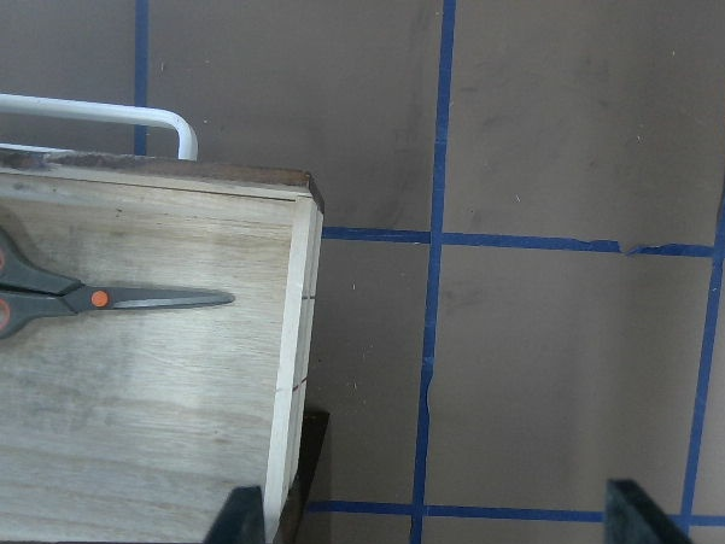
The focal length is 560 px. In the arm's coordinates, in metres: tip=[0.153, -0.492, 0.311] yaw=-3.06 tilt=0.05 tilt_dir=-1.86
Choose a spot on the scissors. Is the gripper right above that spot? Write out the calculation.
Scissors: at (33, 292)
Going straight down, the gripper lands at: (399, 338)
Gap right in the image ≈ -0.230 m
Gap up in the image ≈ 0.053 m
Image right, in the arm's axes = (cos(yaw), sin(yaw)) = (cos(-3.06), sin(-3.06)) = (-0.997, -0.082)
Image up, in the arm's axes = (-sin(yaw), cos(yaw)) = (0.082, -0.997)
Move = gap right × image right + gap up × image up = -0.230 × (-0.997, -0.082) + 0.053 × (0.082, -0.997) = (0.234, -0.034) m
Target = tip + move = (0.153, -0.492) + (0.234, -0.034) = (0.387, -0.526) m
Length of the move = √(0.234² + (-0.034)²) = 0.236 m
Lined up (within 0.02 m)? 0.236 ≥ 0.02, so no
